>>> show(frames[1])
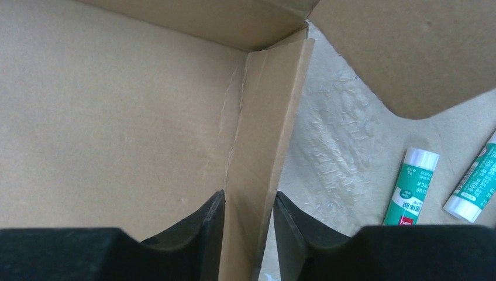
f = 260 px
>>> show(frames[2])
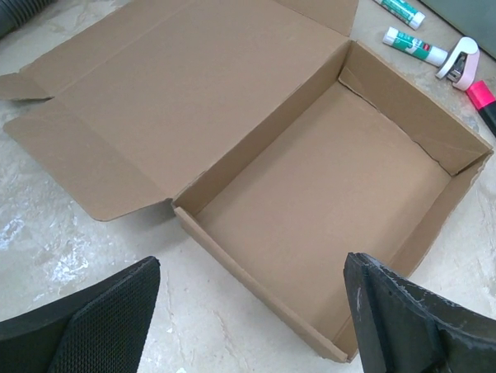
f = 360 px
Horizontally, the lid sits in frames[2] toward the left.
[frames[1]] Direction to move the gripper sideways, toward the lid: right.
